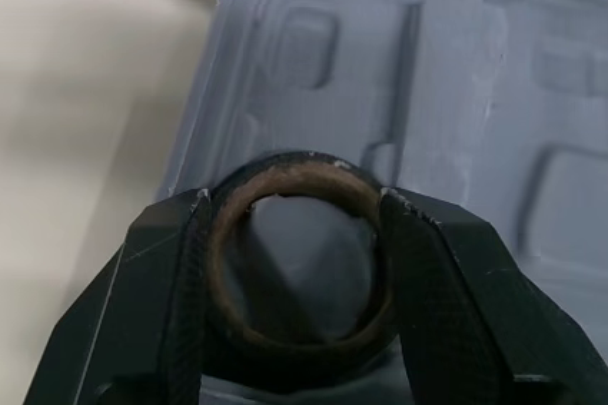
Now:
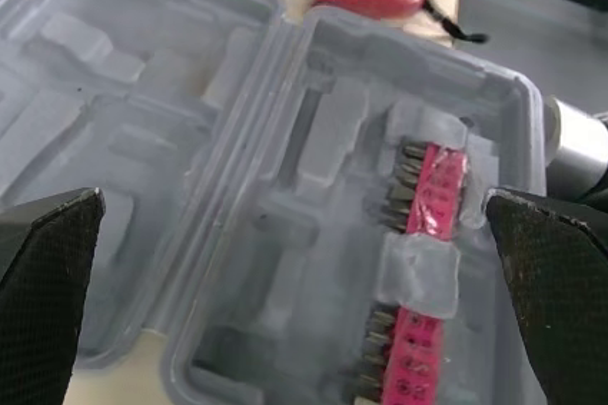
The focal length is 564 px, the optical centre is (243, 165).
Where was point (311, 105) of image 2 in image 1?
out of view
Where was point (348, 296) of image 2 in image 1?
out of view
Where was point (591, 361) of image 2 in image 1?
on the gripper
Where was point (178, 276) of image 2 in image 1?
out of view
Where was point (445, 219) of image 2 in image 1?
out of view
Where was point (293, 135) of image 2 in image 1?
out of view
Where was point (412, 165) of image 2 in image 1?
out of view
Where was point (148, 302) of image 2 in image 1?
out of view
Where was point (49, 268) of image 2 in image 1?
on the gripper
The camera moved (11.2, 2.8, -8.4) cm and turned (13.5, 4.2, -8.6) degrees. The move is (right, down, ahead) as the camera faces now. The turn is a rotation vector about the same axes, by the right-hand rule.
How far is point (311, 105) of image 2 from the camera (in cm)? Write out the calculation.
In image 1: out of view, so can't triangulate
Depth ~ 23.8 cm
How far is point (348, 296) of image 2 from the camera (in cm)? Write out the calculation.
In image 1: out of view, so can't triangulate
Depth ~ 19.7 cm
